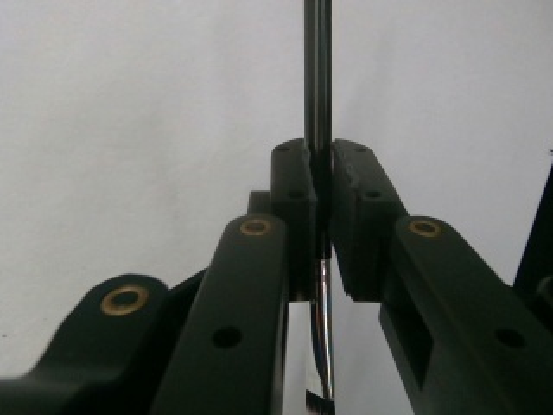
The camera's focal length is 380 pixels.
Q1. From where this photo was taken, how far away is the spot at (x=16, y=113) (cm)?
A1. Roughly 18.2 cm from the viewpoint.

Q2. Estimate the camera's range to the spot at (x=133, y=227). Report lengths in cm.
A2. Maybe 16.6 cm.

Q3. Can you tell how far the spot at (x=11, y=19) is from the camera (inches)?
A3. Somewhere near 7.8 in.

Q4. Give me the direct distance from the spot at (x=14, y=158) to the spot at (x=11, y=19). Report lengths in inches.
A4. Approximately 3.1 in.

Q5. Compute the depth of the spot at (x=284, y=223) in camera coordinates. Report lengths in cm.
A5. The spot at (x=284, y=223) sits about 8.2 cm away.

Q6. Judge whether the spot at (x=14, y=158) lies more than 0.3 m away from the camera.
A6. No

